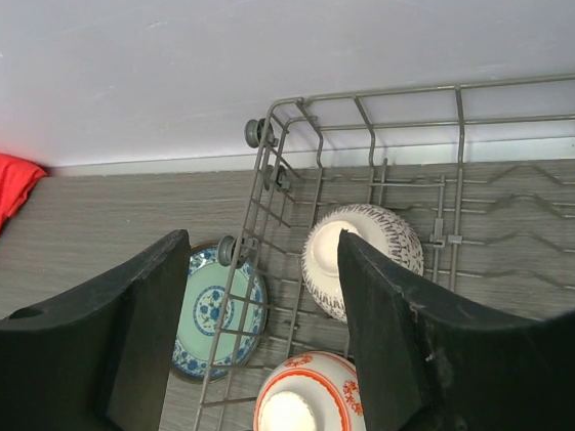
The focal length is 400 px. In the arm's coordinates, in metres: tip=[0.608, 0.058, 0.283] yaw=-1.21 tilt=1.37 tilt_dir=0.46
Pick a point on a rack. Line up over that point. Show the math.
Rack: pixel (509, 230)
Spot straight below the gripper: (390, 330)
Offset right in the image: about 0.112 m
Offset up in the image: about 0.073 m
Image right, in the arm's axes = (cos(yaw), sin(yaw)) = (cos(-1.21), sin(-1.21)) = (0.353, -0.936)
Image up, in the arm's axes = (-sin(yaw), cos(yaw)) = (0.936, 0.353)
Move = offset right * image right + offset up * image up = 0.112 * (0.353, -0.936) + 0.073 * (0.936, 0.353) = (0.108, -0.079) m
Target = tip + move = (0.608, 0.058) + (0.108, -0.079) = (0.716, -0.021) m
Length of the move = sqrt(0.108^2 + (-0.079)^2) = 0.134 m
Lined up to begin with (within 0.02 m)? 0.134 >= 0.02, so no
